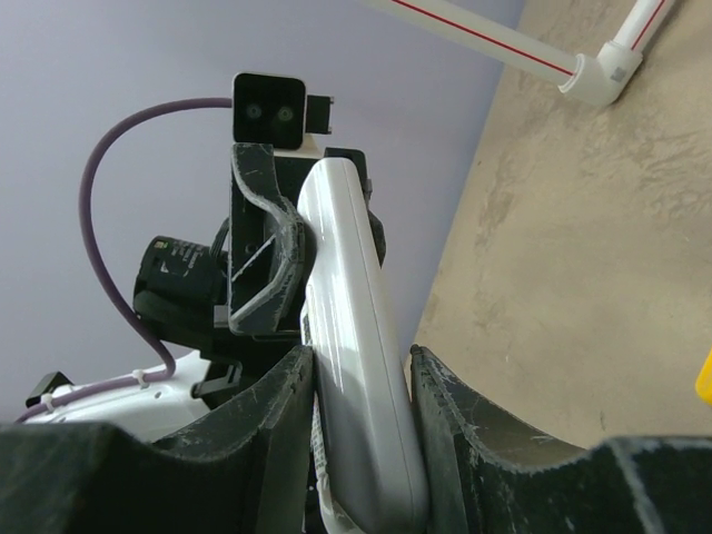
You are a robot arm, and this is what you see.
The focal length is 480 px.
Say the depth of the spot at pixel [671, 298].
29.4cm, roughly.
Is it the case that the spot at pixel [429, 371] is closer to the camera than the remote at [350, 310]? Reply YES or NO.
YES.
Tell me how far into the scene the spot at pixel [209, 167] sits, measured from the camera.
Maybe 70.5cm.
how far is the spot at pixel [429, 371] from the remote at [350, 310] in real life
Just about 3.1cm.
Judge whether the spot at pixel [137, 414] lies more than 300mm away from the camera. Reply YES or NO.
YES.
